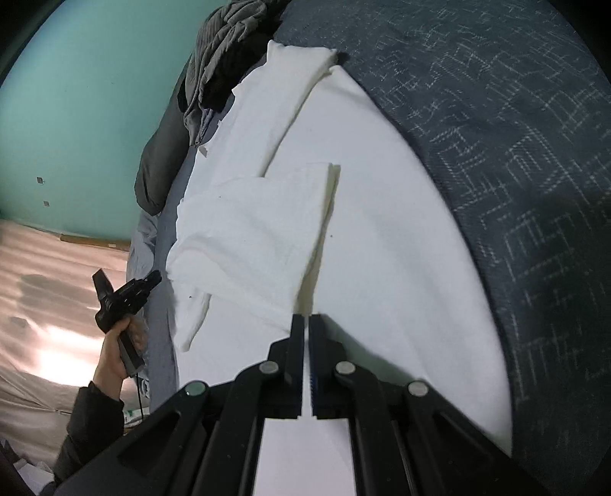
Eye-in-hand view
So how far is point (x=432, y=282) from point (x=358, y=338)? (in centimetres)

4.2 centimeters

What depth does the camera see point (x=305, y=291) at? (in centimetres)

13.1 centimeters

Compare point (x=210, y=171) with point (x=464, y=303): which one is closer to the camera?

point (x=464, y=303)

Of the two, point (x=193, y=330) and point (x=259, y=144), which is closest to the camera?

point (x=259, y=144)

